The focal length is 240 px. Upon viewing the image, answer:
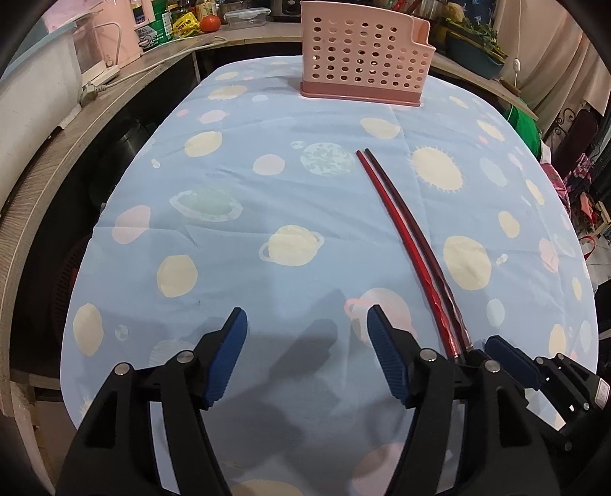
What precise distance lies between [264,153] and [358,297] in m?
0.158

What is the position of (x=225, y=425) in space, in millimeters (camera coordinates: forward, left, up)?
(107, 49, -109)

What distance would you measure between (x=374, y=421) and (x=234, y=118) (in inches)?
12.70

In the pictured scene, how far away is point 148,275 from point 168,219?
0.166ft

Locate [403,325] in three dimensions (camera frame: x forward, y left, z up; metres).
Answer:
(0.139, -0.064, -0.051)

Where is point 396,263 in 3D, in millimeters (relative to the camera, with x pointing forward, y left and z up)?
(160, -65, -11)

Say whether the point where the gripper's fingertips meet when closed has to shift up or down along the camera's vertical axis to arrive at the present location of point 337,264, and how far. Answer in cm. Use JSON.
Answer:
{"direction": "up", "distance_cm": 2.4}

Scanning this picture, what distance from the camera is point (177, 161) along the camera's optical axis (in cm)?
20.9

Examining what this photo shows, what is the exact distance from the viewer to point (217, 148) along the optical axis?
0.216 m

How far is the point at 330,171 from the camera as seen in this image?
0.657 feet

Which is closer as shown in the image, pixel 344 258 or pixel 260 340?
pixel 260 340

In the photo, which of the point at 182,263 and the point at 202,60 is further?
the point at 202,60

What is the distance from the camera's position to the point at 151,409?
0.344 ft

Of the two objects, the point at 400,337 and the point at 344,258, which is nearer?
the point at 400,337

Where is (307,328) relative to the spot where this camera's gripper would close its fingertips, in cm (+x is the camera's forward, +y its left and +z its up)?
(0.8, -0.1, -1.5)

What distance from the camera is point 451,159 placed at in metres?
0.217

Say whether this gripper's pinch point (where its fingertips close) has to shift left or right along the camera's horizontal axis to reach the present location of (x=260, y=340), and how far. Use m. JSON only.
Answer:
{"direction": "left", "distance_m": 0.028}

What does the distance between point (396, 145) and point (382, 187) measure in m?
0.074

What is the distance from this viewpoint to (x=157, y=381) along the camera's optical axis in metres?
0.064

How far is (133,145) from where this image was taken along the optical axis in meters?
0.372

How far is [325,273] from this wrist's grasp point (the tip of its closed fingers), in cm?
3.4

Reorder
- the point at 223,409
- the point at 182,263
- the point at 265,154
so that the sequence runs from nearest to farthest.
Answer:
the point at 223,409
the point at 182,263
the point at 265,154

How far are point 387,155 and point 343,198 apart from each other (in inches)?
3.12

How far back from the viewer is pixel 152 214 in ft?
0.579

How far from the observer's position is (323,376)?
0.410ft

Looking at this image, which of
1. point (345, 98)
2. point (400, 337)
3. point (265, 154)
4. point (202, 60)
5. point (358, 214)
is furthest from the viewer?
point (202, 60)

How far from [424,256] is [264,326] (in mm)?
126
